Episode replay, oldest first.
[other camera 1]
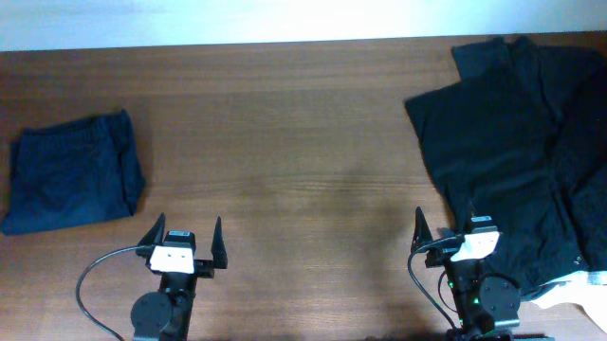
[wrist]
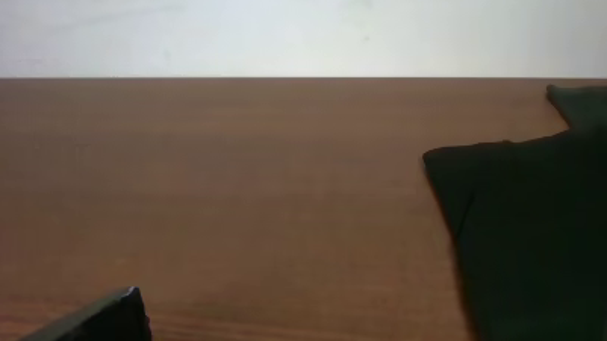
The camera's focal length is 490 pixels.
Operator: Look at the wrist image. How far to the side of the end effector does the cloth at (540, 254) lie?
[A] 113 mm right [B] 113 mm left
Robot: A
